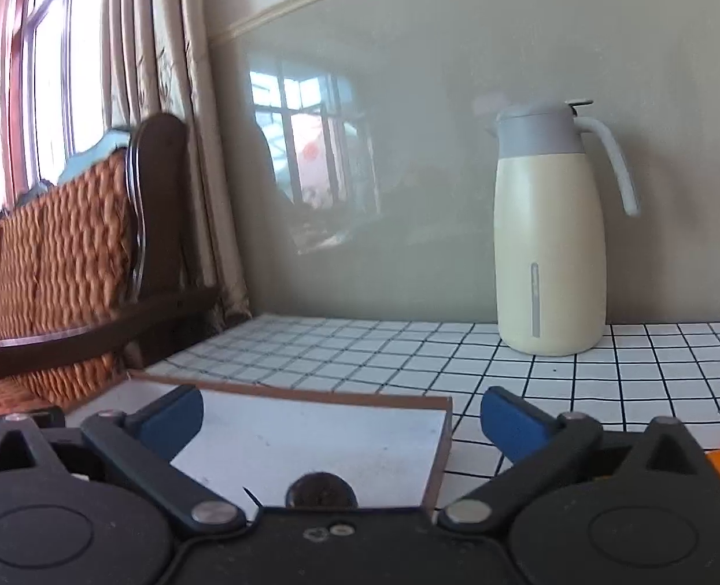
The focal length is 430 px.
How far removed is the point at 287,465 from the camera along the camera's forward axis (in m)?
0.310

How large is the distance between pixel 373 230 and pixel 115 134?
594 mm

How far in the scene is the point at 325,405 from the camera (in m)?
0.331

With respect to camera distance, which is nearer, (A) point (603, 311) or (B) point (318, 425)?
(B) point (318, 425)

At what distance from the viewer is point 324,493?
0.232 meters

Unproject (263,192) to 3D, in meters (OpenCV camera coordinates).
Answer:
(-0.174, -0.181, 0.756)

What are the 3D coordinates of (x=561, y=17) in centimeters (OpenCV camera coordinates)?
(27.7, -37.0, 45.1)

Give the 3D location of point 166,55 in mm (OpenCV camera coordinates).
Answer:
(-379, -470, 701)

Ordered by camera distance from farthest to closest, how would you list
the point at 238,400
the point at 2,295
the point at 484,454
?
1. the point at 2,295
2. the point at 238,400
3. the point at 484,454

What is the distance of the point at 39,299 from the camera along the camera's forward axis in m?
0.868

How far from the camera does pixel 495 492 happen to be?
6.2 cm

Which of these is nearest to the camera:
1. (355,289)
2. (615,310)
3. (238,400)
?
(238,400)

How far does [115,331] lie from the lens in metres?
0.563

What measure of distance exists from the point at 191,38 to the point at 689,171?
85.9 cm

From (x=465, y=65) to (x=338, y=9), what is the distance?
0.791ft

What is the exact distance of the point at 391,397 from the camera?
0.311 meters

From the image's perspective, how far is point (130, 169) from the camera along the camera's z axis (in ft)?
2.165

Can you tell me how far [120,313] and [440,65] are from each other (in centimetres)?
60.9

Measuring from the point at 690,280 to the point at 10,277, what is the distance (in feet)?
5.416

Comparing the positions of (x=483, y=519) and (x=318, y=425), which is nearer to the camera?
(x=483, y=519)

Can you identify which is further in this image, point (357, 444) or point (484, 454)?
point (357, 444)

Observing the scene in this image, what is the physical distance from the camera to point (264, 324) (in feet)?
2.311

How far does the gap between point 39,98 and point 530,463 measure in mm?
2175
